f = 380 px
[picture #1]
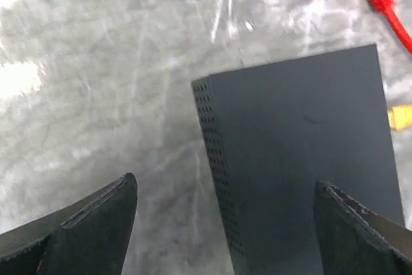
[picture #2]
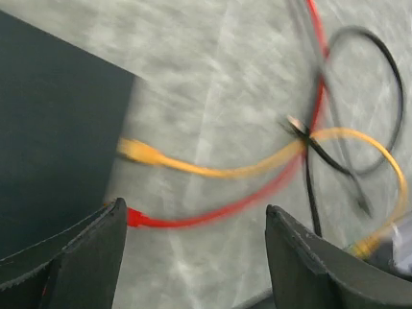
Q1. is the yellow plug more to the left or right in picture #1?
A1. Right.

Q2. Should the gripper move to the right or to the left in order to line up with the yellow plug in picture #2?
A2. Left.

